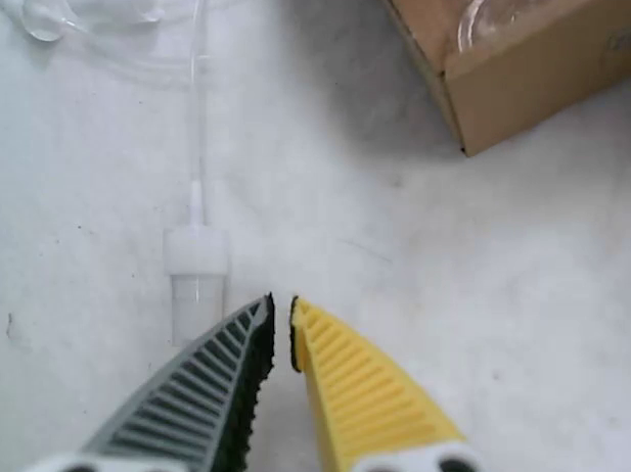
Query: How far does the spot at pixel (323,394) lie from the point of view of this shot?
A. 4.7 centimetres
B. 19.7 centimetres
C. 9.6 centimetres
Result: C
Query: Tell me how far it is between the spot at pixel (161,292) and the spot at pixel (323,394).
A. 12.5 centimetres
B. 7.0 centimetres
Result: A
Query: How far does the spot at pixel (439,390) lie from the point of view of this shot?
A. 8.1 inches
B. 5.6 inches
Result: B
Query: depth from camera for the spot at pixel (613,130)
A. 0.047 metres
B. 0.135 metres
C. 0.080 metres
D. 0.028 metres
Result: B
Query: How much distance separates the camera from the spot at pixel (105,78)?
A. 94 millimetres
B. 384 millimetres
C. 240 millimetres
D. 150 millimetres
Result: C
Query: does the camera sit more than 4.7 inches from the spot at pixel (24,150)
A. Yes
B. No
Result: A
